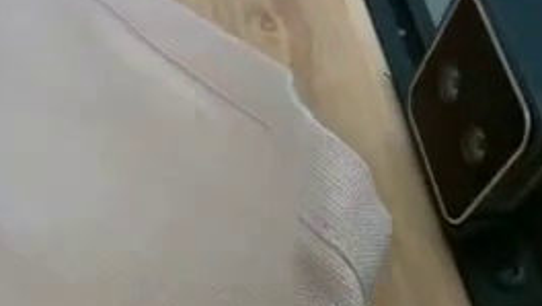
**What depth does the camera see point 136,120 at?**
0.177 m

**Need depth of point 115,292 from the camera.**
0.151 m

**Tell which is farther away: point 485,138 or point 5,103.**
point 5,103

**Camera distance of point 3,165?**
0.166 m

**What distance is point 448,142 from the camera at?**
0.161 m

